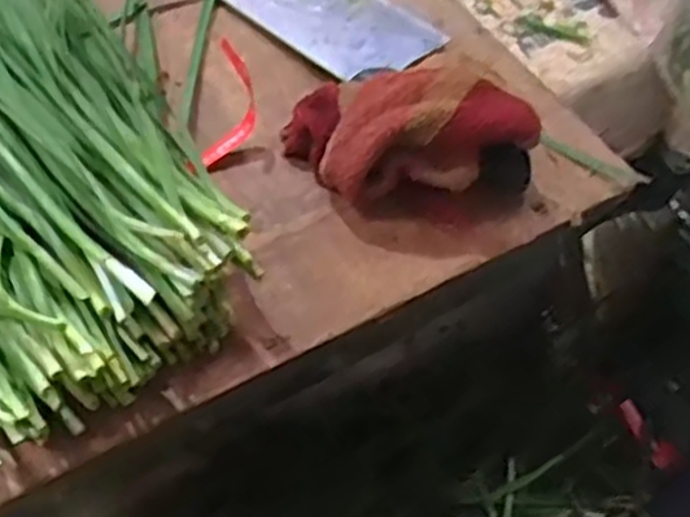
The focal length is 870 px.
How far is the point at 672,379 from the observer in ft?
2.539

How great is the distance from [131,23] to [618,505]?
0.529 metres

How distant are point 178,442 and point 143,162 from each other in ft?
0.849

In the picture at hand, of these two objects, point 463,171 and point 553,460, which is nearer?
point 463,171

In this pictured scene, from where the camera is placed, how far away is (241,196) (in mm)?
497

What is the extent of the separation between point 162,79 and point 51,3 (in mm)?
77

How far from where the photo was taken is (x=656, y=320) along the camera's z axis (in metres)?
0.774

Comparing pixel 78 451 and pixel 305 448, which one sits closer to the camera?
pixel 78 451

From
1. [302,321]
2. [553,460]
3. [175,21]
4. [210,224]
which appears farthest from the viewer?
[553,460]

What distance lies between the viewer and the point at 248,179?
1.663ft

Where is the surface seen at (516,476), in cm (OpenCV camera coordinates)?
(13.8, 17.5, 69.4)

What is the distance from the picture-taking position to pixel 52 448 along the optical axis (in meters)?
0.398

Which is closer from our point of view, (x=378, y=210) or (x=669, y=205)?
(x=378, y=210)

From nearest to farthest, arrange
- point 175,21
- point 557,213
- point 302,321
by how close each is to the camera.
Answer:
point 302,321 < point 557,213 < point 175,21

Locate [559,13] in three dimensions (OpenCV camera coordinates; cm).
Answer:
(14.9, -17.0, 63.4)

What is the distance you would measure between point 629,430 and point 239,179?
0.442 metres

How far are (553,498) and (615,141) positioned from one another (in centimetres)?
28.6

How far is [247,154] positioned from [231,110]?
0.038 metres

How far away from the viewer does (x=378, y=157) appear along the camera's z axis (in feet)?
1.525

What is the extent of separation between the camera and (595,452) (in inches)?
29.31

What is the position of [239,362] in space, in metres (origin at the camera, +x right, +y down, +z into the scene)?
(-0.054, 0.053, 0.435)

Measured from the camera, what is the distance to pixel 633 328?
2.603 ft

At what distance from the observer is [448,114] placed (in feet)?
1.501
